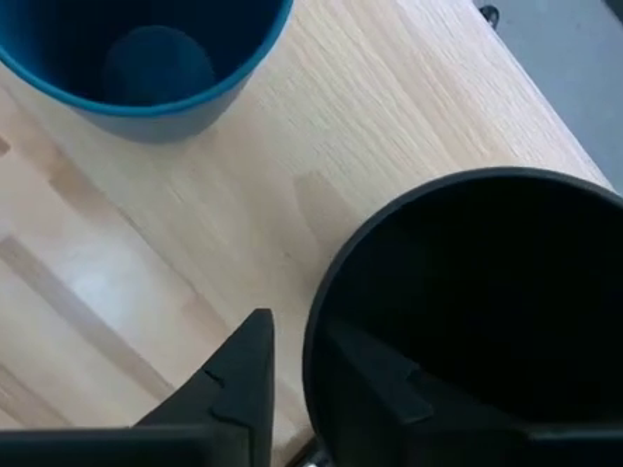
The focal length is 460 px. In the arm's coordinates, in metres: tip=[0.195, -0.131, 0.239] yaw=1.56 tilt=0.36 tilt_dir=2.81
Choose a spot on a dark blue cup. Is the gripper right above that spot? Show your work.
Dark blue cup: at (146, 62)
Going straight down, the gripper lands at: (257, 288)
Error right in the image: about -0.050 m
Error up in the image: about 0.100 m
Image right, in the arm's axes = (cos(yaw), sin(yaw)) = (cos(1.56), sin(1.56)) = (0.011, 1.000)
Image up, in the arm's axes = (-sin(yaw), cos(yaw)) = (-1.000, 0.011)
Move = error right * image right + error up * image up = -0.050 * (0.011, 1.000) + 0.100 * (-1.000, 0.011) = (-0.101, -0.049) m
Goal = tip + move = (0.195, -0.131) + (-0.101, -0.049) = (0.094, -0.180) m
Distance to move = sqrt((-0.101)^2 + (-0.049)^2) = 0.112 m
Lined up (within 0.02 m)? 0.112 >= 0.02, so no
